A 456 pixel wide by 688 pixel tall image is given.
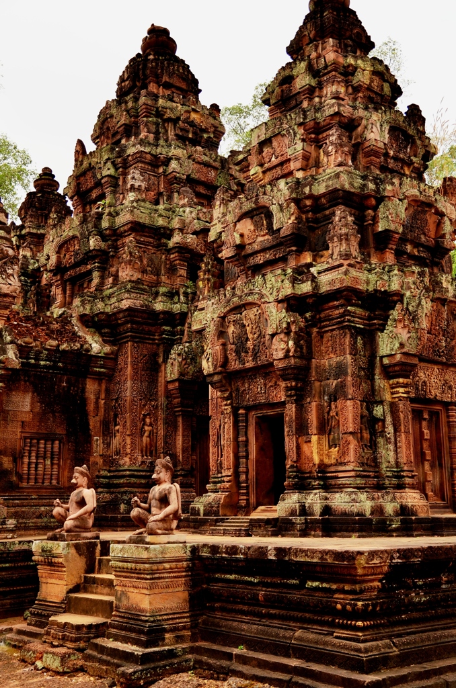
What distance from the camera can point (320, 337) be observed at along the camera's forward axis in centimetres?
1133

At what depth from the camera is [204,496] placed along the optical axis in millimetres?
12406

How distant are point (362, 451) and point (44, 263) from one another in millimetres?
11753

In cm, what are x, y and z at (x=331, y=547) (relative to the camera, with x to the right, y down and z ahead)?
(102, 200, 710)

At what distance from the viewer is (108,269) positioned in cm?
1681

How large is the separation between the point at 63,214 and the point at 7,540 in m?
13.9

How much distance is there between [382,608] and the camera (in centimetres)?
648

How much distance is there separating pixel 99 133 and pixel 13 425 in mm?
8529

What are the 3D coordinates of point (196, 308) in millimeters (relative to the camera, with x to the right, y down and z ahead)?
(-633, -700, 14352)

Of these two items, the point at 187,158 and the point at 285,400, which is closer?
the point at 285,400

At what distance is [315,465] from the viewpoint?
1084cm

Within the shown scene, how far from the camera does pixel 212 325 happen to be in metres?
12.8

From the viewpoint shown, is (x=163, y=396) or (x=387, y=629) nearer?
(x=387, y=629)

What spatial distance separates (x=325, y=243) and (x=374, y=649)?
7.05 meters

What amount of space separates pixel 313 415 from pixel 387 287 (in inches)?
88.7

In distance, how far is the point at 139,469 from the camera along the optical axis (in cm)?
1490

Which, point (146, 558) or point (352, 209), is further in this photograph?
point (352, 209)

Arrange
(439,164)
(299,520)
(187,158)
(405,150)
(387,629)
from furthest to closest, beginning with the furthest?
(439,164) → (187,158) → (405,150) → (299,520) → (387,629)

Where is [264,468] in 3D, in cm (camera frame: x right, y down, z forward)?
(62, 210, 1220)

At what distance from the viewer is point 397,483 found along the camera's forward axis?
10.7 m

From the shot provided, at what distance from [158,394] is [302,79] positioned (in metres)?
6.97

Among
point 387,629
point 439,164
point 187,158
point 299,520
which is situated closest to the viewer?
point 387,629

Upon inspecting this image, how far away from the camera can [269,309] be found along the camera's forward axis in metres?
11.6
